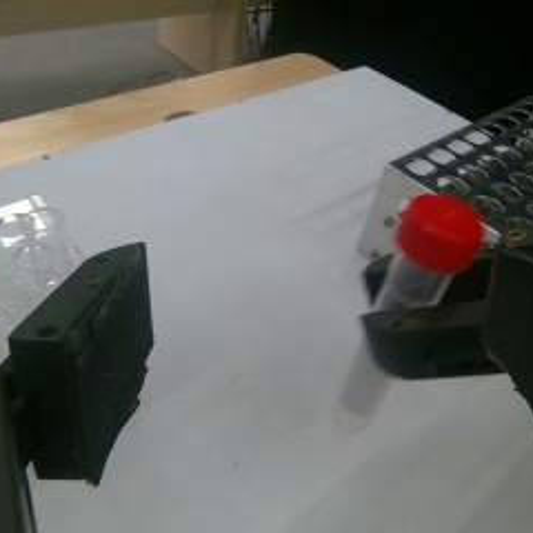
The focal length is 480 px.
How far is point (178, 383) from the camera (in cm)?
25.7
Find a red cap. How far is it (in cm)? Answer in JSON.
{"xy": [440, 232], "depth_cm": 11.9}
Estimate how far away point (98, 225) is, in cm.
33.4
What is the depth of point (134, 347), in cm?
8.7
